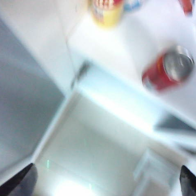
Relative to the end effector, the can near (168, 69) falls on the right.
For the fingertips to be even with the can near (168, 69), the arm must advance 21.9 centimeters.
